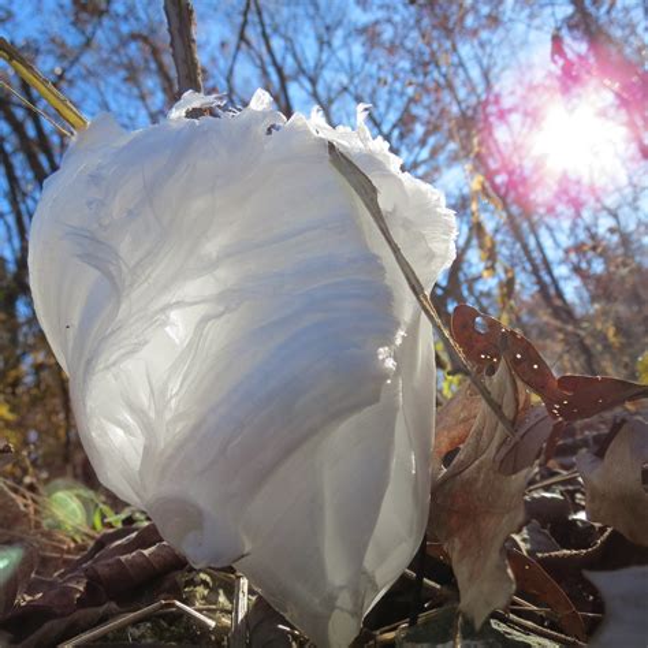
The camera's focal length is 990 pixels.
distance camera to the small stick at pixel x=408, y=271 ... 23 cm
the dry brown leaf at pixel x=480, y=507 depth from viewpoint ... 24 cm
